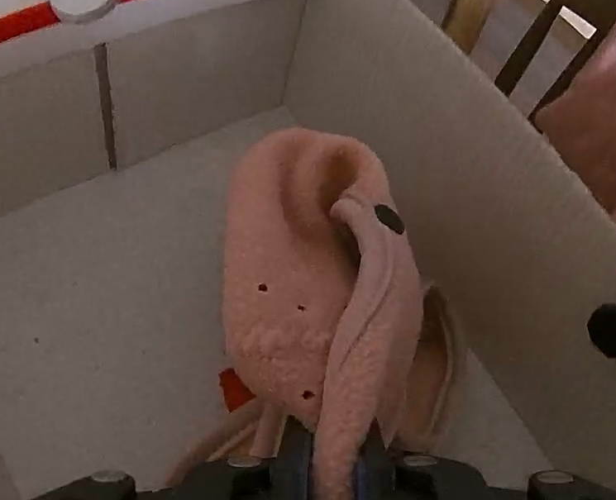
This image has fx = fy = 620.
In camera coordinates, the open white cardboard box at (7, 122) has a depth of 22cm.
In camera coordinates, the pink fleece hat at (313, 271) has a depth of 16cm.
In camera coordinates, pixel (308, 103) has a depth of 30cm.
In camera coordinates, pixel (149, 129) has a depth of 27cm.
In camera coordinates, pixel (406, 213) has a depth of 27cm.
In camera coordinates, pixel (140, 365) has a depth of 24cm.
